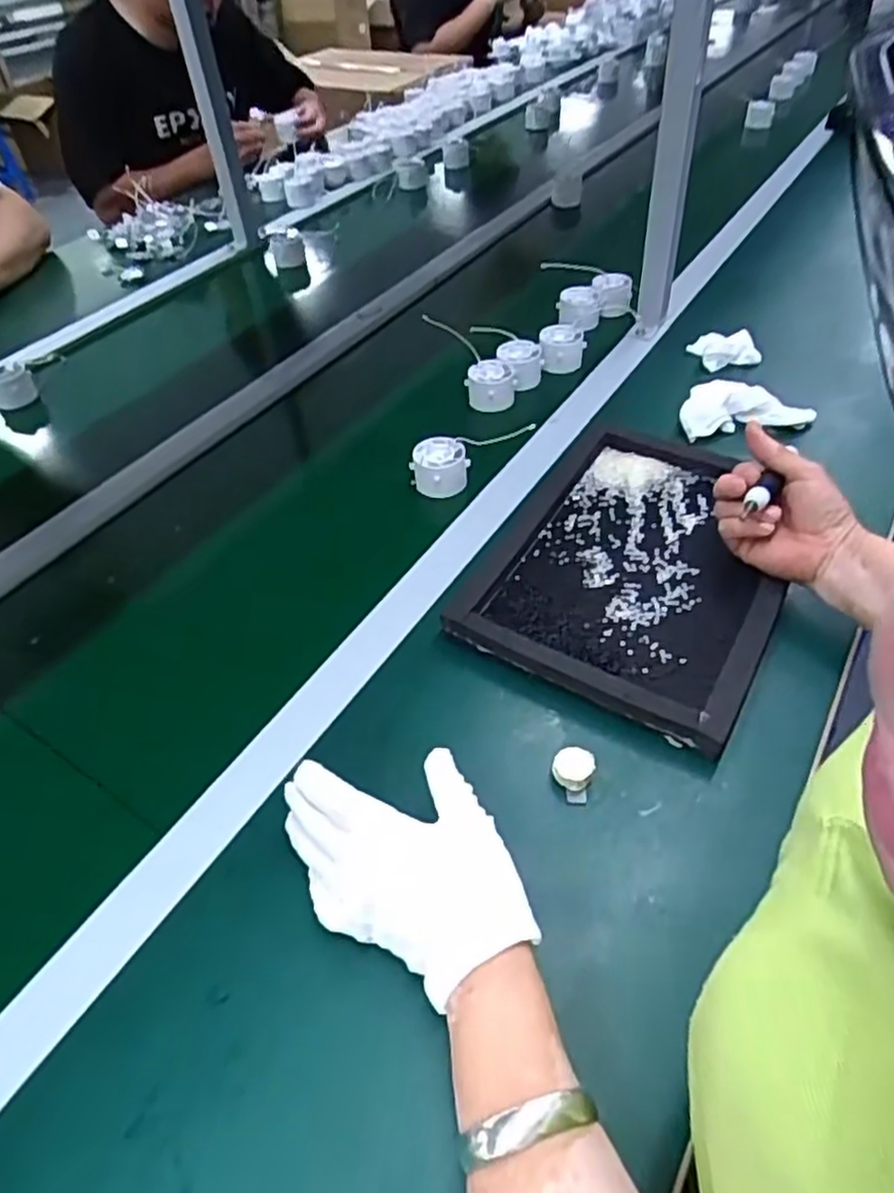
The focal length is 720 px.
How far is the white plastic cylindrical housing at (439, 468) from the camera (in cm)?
69.9
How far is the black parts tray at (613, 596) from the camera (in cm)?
59.8
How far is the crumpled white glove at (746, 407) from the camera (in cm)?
76.4
